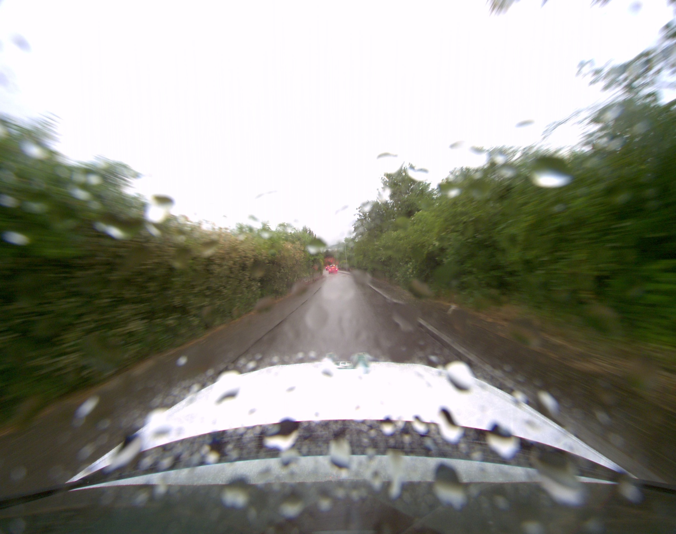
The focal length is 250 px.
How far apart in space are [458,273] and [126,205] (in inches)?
303

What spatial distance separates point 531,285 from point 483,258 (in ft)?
4.98

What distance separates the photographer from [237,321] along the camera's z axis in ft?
24.9

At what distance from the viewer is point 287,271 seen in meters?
13.1

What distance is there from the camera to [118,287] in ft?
11.9

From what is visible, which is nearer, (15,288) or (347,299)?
(15,288)

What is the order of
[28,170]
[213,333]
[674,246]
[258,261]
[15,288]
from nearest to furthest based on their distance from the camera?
[28,170], [15,288], [674,246], [213,333], [258,261]

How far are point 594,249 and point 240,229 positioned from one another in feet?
37.5

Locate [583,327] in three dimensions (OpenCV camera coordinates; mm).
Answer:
(3730, 941, 3922)

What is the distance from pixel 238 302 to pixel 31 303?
5253 mm

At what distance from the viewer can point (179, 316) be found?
4979 millimetres

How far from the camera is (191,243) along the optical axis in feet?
16.2

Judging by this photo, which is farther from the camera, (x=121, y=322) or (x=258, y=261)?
(x=258, y=261)

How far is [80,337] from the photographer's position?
2984 millimetres

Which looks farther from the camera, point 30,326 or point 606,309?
point 606,309

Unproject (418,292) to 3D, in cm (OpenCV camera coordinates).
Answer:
(345, 121, 1148)

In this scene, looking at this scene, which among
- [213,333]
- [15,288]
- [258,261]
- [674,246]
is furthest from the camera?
[258,261]

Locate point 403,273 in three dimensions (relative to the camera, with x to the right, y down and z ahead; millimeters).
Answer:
(3312, 414, 13737)

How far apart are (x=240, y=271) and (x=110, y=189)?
5.15m

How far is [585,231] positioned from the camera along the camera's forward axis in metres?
3.60

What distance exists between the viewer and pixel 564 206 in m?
4.13

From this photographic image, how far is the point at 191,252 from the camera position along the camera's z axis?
4.90 metres

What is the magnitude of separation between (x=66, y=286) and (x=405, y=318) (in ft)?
23.0
